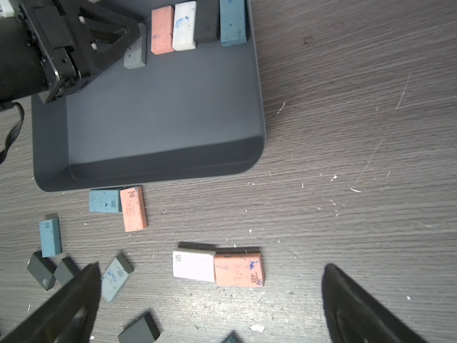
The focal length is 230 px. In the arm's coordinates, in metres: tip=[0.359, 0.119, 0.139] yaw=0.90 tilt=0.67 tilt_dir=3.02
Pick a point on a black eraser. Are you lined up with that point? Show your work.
Black eraser: pixel (207, 10)
Spot straight below the gripper: (270, 216)
Error right in the picture ≈ -0.055 m
Error up in the picture ≈ 0.189 m
Picture right, in the arm's axes = (cos(yaw), sin(yaw)) = (cos(0.90), sin(0.90)) = (0.622, 0.783)
Picture up, in the arm's axes = (-sin(yaw), cos(yaw)) = (-0.783, 0.622)
Move = error right * picture right + error up * picture up = -0.055 * (0.622, 0.783) + 0.189 * (-0.783, 0.622) = (-0.182, 0.074) m
Goal = tip + move = (0.359, 0.119) + (-0.182, 0.074) = (0.177, 0.193) m
Length of the move = sqrt((-0.182)^2 + 0.074^2) = 0.196 m
Lined up (within 0.02 m)? 0.196 >= 0.02, so no
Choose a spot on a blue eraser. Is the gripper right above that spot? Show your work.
Blue eraser: pixel (232, 1)
Spot straight below the gripper: (270, 216)
Error right in the picture ≈ -0.029 m
Error up in the picture ≈ 0.191 m
Picture right, in the arm's axes = (cos(yaw), sin(yaw)) = (cos(0.90), sin(0.90)) = (0.622, 0.783)
Picture up, in the arm's axes = (-sin(yaw), cos(yaw)) = (-0.783, 0.622)
Move = error right * picture right + error up * picture up = -0.029 * (0.622, 0.783) + 0.191 * (-0.783, 0.622) = (-0.168, 0.096) m
Goal = tip + move = (0.359, 0.119) + (-0.168, 0.096) = (0.191, 0.215) m
Length of the move = sqrt((-0.168)^2 + 0.096^2) = 0.193 m
Lined up (within 0.02 m)? 0.193 >= 0.02, so no
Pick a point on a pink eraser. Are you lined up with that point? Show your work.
Pink eraser: pixel (162, 14)
Spot straight below the gripper: (270, 216)
Error right in the picture ≈ -0.108 m
Error up in the picture ≈ 0.195 m
Picture right, in the arm's axes = (cos(yaw), sin(yaw)) = (cos(0.90), sin(0.90)) = (0.622, 0.783)
Picture up, in the arm's axes = (-sin(yaw), cos(yaw)) = (-0.783, 0.622)
Move = error right * picture right + error up * picture up = -0.108 * (0.622, 0.783) + 0.195 * (-0.783, 0.622) = (-0.220, 0.037) m
Goal = tip + move = (0.359, 0.119) + (-0.220, 0.037) = (0.139, 0.156) m
Length of the move = sqrt((-0.220)^2 + 0.037^2) = 0.223 m
Lined up (within 0.02 m)? 0.223 >= 0.02, so no
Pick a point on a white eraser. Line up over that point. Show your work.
White eraser: pixel (184, 8)
Spot straight below the gripper: (270, 216)
Error right in the picture ≈ -0.081 m
Error up in the picture ≈ 0.196 m
Picture right, in the arm's axes = (cos(yaw), sin(yaw)) = (cos(0.90), sin(0.90)) = (0.622, 0.783)
Picture up, in the arm's axes = (-sin(yaw), cos(yaw)) = (-0.783, 0.622)
Move = error right * picture right + error up * picture up = -0.081 * (0.622, 0.783) + 0.196 * (-0.783, 0.622) = (-0.204, 0.058) m
Goal = tip + move = (0.359, 0.119) + (-0.204, 0.058) = (0.155, 0.177) m
Length of the move = sqrt((-0.204)^2 + 0.058^2) = 0.212 m
Already lined up (within 0.02 m)? 0.212 >= 0.02, so no
